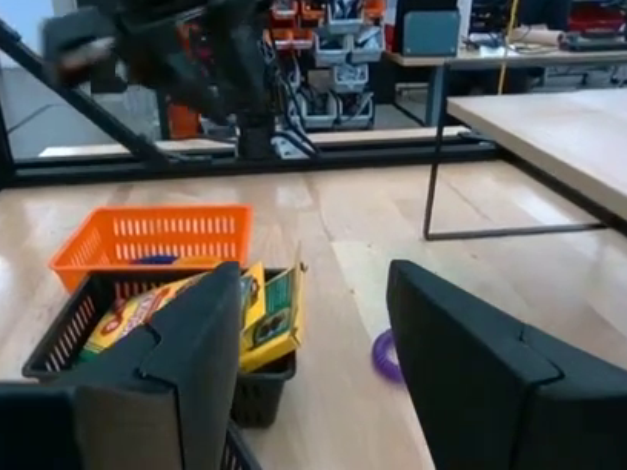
Operator: How would the gripper need to translate, in its own coordinates, for its tips to touch the adjoining black tray seen at x=106, y=286? Use centimetres. Format: JSON Positive means right and up and forward.
Robot: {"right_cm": -13.2, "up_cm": -14.0, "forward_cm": 23.2}
Operator: How far in the gripper's pointing direction does the orange tray seen at x=125, y=234 lie beyond the fingertips? Use centimetres. Format: JSON
Robot: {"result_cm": 34.3}
Operator: Which side of the fingers is the orange tray seen at x=125, y=234 on, and how far over? Use centimetres. Format: JSON Use signs: + is right.
Robot: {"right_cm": -14.8}
